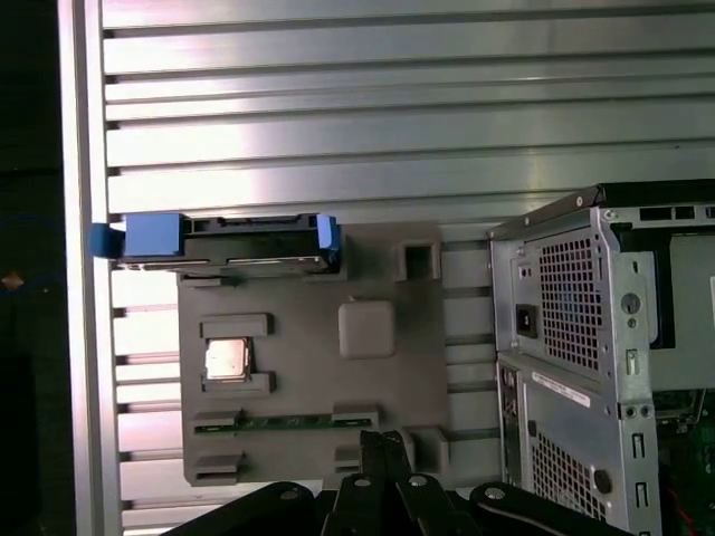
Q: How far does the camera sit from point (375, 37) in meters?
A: 0.377
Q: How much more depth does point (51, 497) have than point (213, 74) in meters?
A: 0.767
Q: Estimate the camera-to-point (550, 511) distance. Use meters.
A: 0.100
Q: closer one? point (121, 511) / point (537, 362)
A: point (537, 362)
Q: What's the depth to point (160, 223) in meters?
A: 0.211
